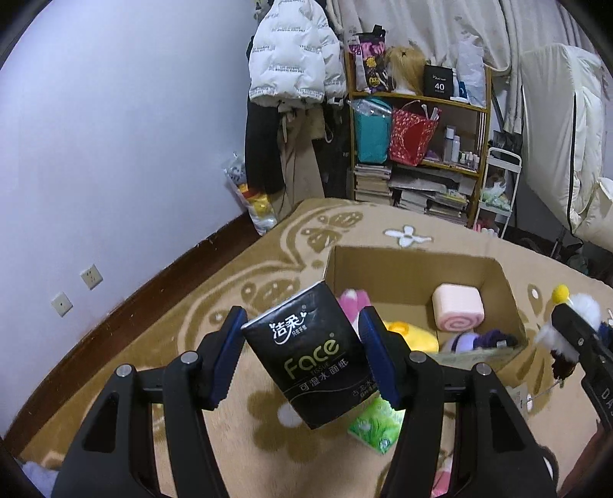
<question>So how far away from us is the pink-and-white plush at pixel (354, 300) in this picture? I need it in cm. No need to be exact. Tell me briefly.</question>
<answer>Its depth is about 29 cm.</answer>
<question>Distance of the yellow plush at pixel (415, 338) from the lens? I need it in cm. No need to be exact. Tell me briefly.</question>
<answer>That's 24 cm.</answer>
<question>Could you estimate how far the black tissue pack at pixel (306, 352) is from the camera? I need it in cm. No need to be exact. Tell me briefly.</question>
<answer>About 10 cm.</answer>
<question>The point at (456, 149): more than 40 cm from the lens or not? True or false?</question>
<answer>true</answer>
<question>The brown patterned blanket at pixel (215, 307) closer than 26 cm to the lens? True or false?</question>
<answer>false</answer>
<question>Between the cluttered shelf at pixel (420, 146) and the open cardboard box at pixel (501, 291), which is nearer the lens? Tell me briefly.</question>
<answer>It looks like the open cardboard box is nearer.</answer>
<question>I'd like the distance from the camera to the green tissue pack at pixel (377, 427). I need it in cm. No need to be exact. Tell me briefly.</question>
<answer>19 cm.</answer>
